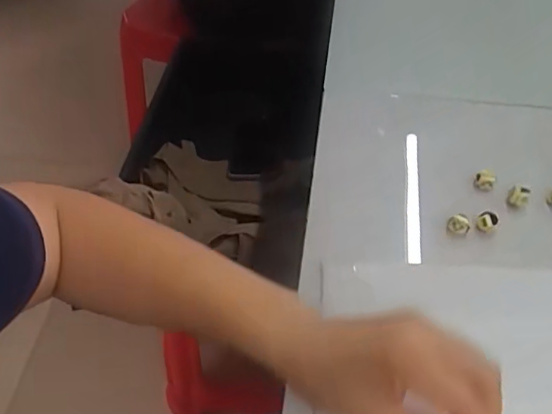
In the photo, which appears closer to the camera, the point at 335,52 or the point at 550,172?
the point at 550,172

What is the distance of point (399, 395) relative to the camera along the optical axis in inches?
11.19

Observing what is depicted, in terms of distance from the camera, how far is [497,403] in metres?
0.288

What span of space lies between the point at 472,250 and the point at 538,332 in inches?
3.10

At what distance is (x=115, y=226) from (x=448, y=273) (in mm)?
241

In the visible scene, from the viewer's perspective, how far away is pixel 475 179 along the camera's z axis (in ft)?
1.565

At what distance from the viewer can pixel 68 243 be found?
0.372m

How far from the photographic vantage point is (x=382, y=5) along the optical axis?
88.9cm

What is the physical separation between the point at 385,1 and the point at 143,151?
1.499ft

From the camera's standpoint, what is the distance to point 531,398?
0.344 metres

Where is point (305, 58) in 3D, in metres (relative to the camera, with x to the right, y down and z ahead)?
(0.054, -0.271, 1.008)

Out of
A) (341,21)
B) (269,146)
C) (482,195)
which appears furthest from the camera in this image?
(269,146)

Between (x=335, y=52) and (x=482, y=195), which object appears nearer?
(x=482, y=195)

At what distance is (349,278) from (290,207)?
0.329 m

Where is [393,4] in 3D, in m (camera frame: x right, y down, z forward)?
(0.193, -0.333, 0.907)

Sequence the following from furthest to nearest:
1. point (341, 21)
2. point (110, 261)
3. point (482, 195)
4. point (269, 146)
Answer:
point (269, 146) → point (341, 21) → point (482, 195) → point (110, 261)

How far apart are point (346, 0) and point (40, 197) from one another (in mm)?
646

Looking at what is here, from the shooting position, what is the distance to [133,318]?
0.373 metres

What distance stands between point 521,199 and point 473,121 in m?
0.093

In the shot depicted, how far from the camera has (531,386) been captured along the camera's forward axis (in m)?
0.349

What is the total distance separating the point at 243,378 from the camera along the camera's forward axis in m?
1.019

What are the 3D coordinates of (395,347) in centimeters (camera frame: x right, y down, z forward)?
(6.0, 7.1, 27.9)

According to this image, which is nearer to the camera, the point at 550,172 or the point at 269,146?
the point at 550,172
